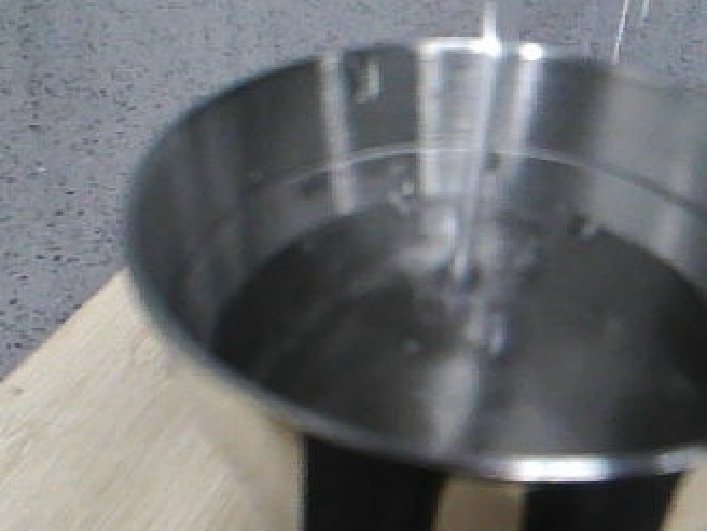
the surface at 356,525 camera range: 7 cm.
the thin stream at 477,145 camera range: 10 cm.
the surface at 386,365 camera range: 10 cm.
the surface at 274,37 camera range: 41 cm.
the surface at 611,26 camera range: 44 cm.
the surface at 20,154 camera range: 33 cm.
